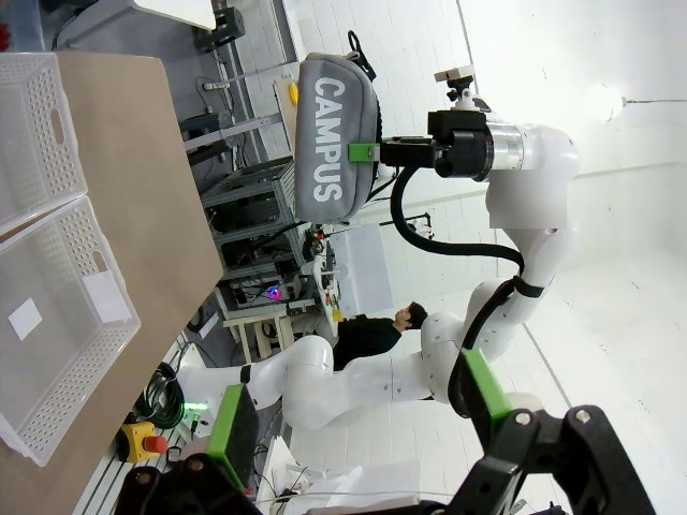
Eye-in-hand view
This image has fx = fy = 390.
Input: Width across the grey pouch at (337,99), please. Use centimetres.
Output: 10.4 cm
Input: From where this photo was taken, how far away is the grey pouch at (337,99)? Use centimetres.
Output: 46.1 cm
